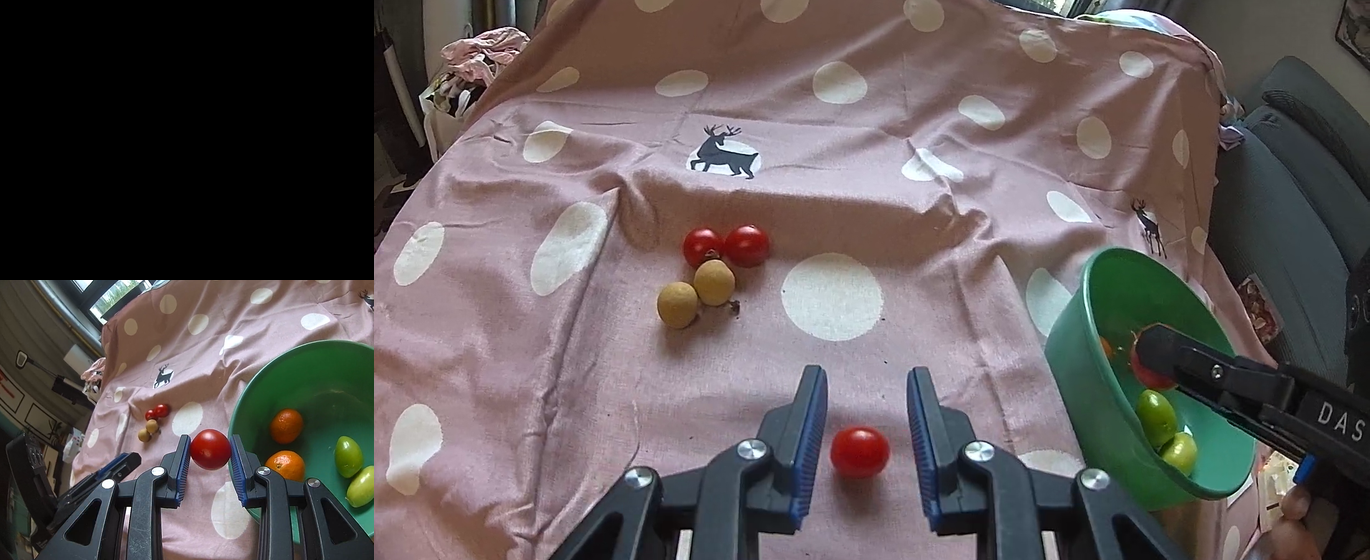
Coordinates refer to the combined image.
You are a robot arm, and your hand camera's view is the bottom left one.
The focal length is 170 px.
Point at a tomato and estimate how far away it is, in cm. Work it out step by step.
Location: (210, 449)
Edges: (195, 436), (226, 463)
Size in the image = sqrt((226 - 195)^2 + (463 - 436)^2) = 41 px
Real size ≈ 2.8 cm
Depth = focal length * real size / size in the image = 170 * 2.8 / 41 = 11.6 cm
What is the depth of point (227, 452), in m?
0.109
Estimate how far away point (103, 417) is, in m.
0.471
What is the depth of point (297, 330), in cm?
29.1
